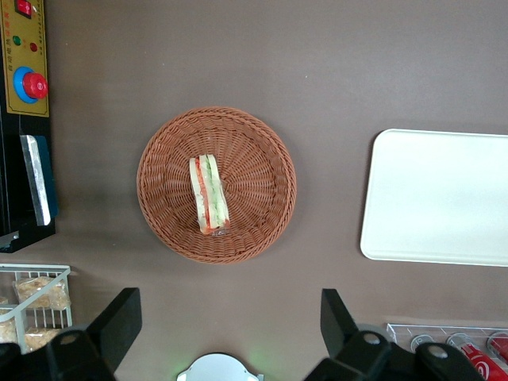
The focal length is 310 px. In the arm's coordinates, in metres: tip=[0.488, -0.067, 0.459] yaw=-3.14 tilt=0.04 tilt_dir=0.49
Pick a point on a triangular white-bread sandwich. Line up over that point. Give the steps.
Triangular white-bread sandwich: at (207, 186)
Spot straight below the gripper: (256, 179)
Gap right in the picture ≈ -0.084 m
Gap up in the picture ≈ -0.003 m
Picture right, in the arm's axes = (cos(yaw), sin(yaw)) = (cos(-3.14), sin(-3.14)) = (-1.000, -0.002)
Picture up, in the arm's axes = (-sin(yaw), cos(yaw)) = (0.002, -1.000)
Move = gap right × picture right + gap up × picture up = -0.084 × (-1.000, -0.002) + (-0.003) × (0.002, -1.000) = (0.084, 0.003) m
Target = tip + move = (0.488, -0.067) + (0.084, 0.003) = (0.572, -0.064) m
Length of the move = √(0.084² + 0.003²) = 0.084 m
Lined up before moving (within 0.02 m)? 0.084 ≥ 0.02, so no
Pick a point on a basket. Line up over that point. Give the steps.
Basket: at (256, 170)
Spot straight below the gripper: (256, 179)
Gap right in the picture ≈ 0.001 m
Gap up in the picture ≈ 0.018 m
Picture right, in the arm's axes = (cos(yaw), sin(yaw)) = (cos(-3.14), sin(-3.14)) = (-1.000, -0.002)
Picture up, in the arm's axes = (-sin(yaw), cos(yaw)) = (0.002, -1.000)
Move = gap right × picture right + gap up × picture up = 0.001 × (-1.000, -0.002) + 0.018 × (0.002, -1.000) = (-0.001, -0.018) m
Target = tip + move = (0.488, -0.067) + (-0.001, -0.018) = (0.487, -0.085) m
Length of the move = √((-0.001)² + (-0.018)²) = 0.018 m
Lined up before moving (within 0.02 m)? 0.018 < 0.02, so yes
